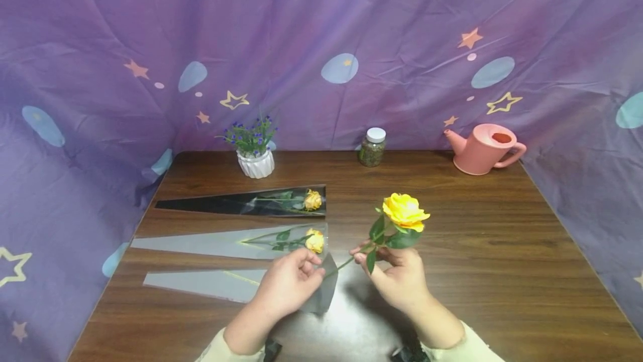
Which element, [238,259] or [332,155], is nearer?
[238,259]

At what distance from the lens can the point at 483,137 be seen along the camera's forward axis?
0.591 metres

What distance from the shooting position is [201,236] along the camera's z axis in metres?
0.565

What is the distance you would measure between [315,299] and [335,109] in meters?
0.449

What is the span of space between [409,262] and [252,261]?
0.333 meters

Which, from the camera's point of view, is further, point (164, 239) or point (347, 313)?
point (164, 239)

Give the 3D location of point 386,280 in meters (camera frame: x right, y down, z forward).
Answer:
(0.102, 0.153, 0.345)

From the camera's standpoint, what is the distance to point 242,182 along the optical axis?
67.3 cm

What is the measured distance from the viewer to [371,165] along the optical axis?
683 millimetres

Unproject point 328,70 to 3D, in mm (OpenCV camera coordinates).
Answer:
(30, -241, 480)

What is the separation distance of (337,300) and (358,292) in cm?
4.6

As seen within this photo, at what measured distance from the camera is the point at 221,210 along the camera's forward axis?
612 mm

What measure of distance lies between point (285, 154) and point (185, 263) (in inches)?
16.02

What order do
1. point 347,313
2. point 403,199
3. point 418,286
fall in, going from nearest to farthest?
point 403,199, point 418,286, point 347,313

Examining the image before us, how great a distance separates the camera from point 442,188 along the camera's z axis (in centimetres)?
64.0

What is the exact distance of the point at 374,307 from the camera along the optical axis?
1.561 feet

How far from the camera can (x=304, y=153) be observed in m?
0.740

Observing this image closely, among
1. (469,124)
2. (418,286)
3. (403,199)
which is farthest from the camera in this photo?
(469,124)

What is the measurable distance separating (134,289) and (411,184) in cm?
67.9

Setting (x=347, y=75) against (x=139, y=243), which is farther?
(x=139, y=243)

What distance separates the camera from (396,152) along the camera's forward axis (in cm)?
71.8

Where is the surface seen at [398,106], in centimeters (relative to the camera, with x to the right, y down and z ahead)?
(19.5, -19.2, 56.1)

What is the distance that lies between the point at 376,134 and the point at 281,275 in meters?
0.436
